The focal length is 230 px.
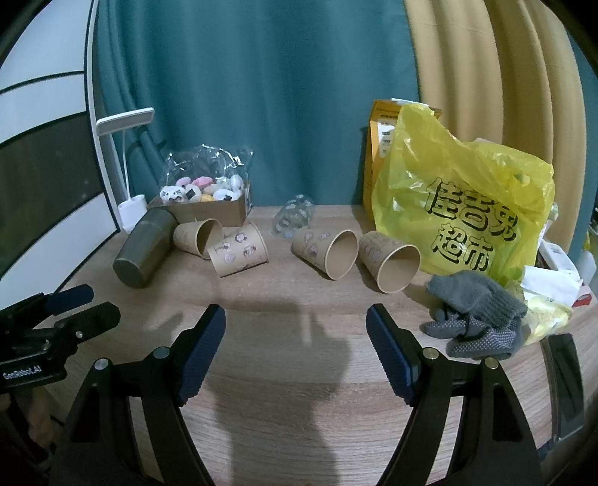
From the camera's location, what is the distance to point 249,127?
0.49 meters

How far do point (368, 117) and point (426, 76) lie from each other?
0.20 m

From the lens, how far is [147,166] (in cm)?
50.6

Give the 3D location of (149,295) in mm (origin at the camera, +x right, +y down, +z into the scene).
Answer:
(-242, 83, 313)

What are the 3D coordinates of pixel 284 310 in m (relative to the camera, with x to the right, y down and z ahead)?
(-0.016, 0.084, 0.288)

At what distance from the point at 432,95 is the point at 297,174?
0.40 meters

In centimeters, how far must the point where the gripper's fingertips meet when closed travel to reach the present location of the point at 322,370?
12.7

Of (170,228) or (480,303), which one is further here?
(170,228)

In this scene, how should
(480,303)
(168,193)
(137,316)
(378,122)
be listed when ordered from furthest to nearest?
(168,193) → (378,122) → (137,316) → (480,303)

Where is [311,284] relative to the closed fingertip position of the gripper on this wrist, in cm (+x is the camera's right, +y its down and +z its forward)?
(2.0, 2.0, 19.8)

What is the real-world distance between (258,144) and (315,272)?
0.35 meters

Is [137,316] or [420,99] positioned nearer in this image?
[137,316]

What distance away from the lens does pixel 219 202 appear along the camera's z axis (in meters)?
0.46

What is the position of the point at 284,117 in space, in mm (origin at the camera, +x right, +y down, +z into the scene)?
(-29, -292, 469)

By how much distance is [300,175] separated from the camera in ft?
1.79

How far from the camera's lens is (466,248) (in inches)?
10.62

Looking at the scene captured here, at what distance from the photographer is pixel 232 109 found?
45.7 centimetres

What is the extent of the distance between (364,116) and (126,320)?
579 millimetres

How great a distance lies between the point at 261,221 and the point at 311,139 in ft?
0.71

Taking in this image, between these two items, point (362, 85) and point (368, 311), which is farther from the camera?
point (362, 85)

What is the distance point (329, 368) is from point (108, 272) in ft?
1.52

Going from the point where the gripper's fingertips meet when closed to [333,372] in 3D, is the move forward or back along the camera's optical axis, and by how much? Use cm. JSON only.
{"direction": "forward", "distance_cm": 7.9}

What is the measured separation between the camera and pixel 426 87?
0.38 metres

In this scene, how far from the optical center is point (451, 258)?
0.937 feet

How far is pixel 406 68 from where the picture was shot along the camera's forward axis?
36.4 cm

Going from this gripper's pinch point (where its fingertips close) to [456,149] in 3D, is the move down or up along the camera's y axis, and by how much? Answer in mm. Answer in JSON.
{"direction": "up", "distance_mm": 160}

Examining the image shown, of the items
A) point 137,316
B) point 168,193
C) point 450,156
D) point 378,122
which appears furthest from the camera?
point 168,193
